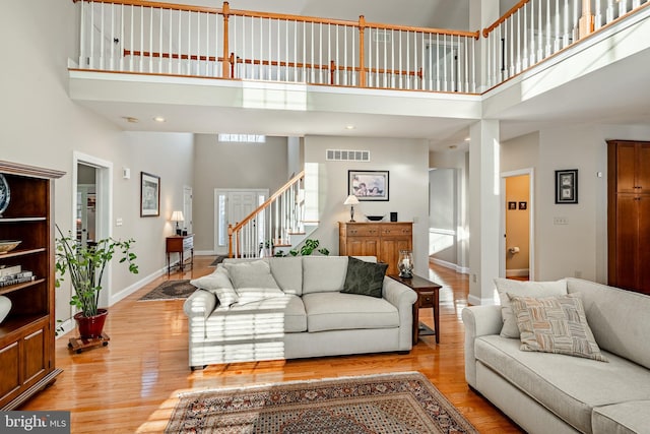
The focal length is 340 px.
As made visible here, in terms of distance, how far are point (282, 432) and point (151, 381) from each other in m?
1.29

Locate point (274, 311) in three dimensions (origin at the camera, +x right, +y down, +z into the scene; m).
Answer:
(-0.44, 0.82, 3.00)

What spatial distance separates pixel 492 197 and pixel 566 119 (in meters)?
1.51

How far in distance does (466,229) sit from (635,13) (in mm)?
5130

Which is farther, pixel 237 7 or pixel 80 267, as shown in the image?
pixel 237 7

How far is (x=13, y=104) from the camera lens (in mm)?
3035

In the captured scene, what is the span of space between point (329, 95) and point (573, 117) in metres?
3.31

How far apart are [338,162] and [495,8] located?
3147 millimetres

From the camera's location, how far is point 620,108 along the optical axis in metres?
4.20

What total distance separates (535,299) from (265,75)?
707cm

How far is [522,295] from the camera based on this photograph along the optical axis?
2.47 meters

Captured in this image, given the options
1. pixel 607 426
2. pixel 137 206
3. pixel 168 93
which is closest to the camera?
pixel 607 426

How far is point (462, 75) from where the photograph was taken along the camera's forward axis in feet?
17.3

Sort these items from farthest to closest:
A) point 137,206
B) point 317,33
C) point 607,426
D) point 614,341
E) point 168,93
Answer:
point 317,33 > point 137,206 > point 168,93 > point 614,341 > point 607,426

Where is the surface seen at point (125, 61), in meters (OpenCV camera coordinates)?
(-3.36, -2.62, 5.80)

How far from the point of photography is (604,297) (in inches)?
88.9

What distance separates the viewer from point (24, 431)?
204 cm

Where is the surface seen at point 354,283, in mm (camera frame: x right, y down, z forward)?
(309, 681, 3547)

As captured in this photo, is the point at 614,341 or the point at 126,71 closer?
the point at 614,341

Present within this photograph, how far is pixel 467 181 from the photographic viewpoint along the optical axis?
7.54 metres

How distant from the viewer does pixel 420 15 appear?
7.02 m

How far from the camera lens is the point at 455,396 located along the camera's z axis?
97.7 inches

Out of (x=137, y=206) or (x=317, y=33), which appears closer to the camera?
(x=137, y=206)
